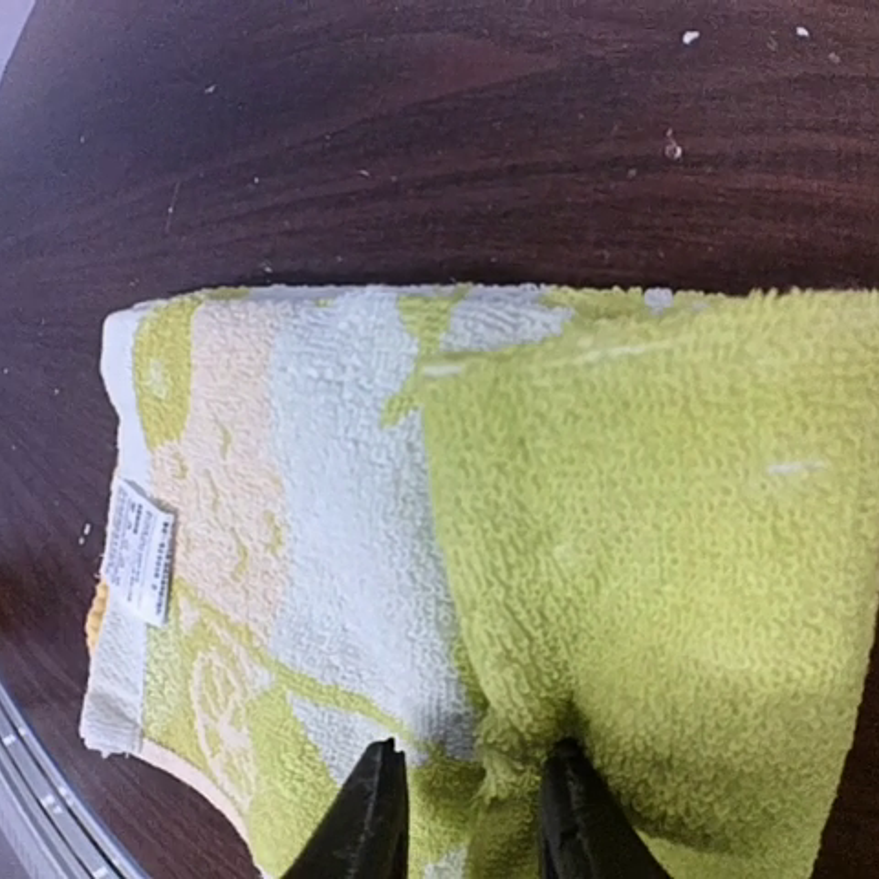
<question>From the gripper's fingertips, what is the position of the small white tag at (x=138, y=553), in cm? Axes: x forward, y left, z up.</question>
<answer>5.3, 8.6, 2.4</answer>
